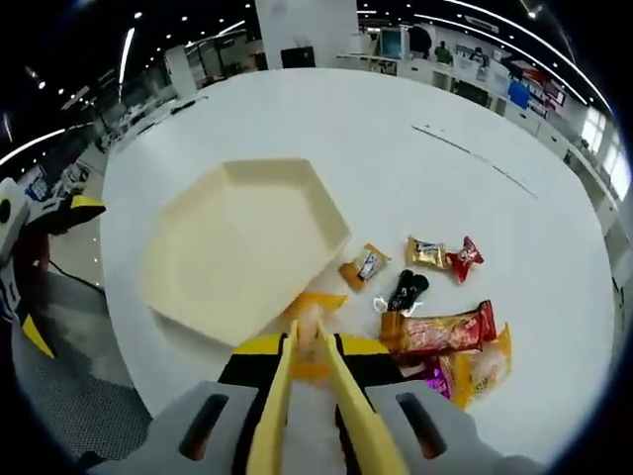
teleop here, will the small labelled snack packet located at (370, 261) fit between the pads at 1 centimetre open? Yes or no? No.
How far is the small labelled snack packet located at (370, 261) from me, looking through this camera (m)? Around 0.171 metres.
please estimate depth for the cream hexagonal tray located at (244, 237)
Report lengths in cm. Around 20.4 centimetres.
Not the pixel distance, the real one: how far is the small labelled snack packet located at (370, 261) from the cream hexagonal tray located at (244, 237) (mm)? Around 123 millimetres.
